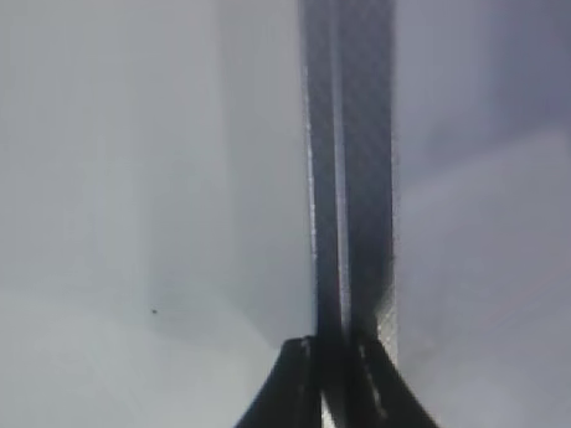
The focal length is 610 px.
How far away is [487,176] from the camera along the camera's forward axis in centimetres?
11.1

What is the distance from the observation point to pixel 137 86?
11.2 cm

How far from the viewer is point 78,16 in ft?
0.361

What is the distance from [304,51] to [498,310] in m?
0.061

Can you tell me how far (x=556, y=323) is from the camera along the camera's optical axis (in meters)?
0.116

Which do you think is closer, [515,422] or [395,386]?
[395,386]

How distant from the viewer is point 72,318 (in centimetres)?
12.2

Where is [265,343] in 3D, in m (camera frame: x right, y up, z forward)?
(-0.004, -0.026, 0.122)

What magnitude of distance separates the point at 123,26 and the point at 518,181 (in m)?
0.076

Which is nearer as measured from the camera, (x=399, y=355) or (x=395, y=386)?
(x=395, y=386)

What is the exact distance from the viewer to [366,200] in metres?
0.115

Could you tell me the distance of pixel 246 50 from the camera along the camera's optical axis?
11.1 cm

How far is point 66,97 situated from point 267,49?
3.7cm

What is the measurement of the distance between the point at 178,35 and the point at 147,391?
0.069 metres

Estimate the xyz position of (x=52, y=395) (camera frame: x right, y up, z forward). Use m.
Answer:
(-0.046, -0.036, 0.126)

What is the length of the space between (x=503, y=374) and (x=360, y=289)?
0.033 meters

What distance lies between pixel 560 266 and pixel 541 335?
1.4 centimetres

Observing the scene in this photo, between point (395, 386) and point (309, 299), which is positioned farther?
point (309, 299)

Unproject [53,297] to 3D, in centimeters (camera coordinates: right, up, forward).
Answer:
(-4.4, -1.6, 12.1)

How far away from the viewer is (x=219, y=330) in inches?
4.78

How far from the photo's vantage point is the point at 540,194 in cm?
11.2
